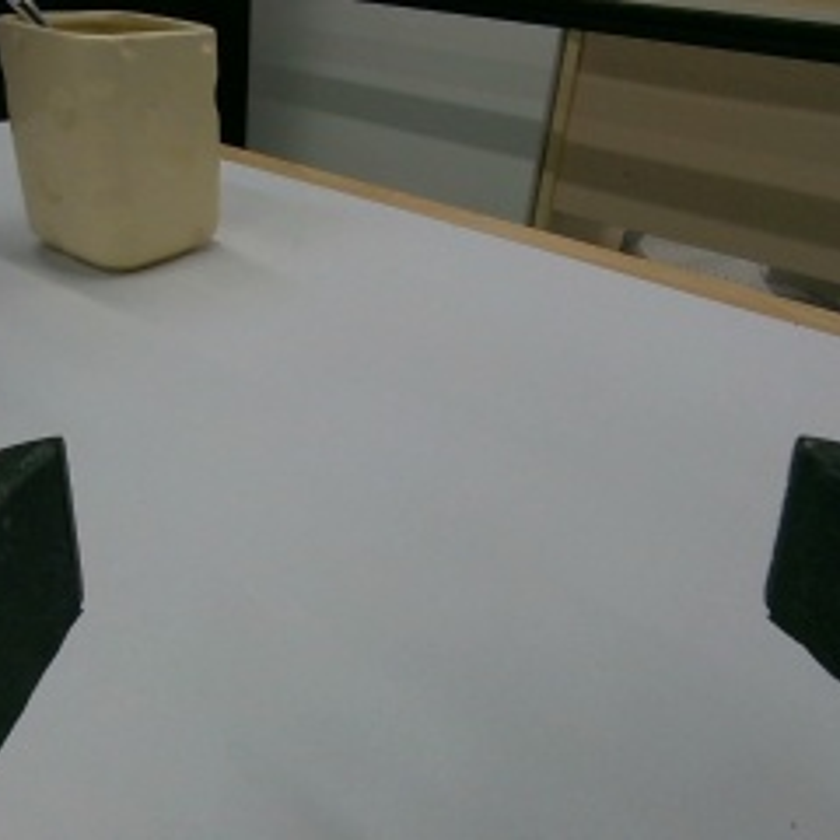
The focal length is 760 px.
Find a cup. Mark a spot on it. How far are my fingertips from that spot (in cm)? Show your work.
Where the fingertips would meet: pixel (415, 463), depth ≈ 11.2 cm
Cup: pixel (106, 75), depth ≈ 32.6 cm
Forward = object depth − fingertip depth = 32.6 − 11.2 = 21.4 cm
Right of the fingertips ≈ -11.6 cm
Down from the fingertips ≈ -15.5 cm
Distance = √(forward² + right² + down²) = √(21.4² + (-11.6)² + (-15.5)²) = 28.9 cm
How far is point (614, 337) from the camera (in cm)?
35.4
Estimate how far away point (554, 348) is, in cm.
34.0
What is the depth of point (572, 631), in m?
0.20
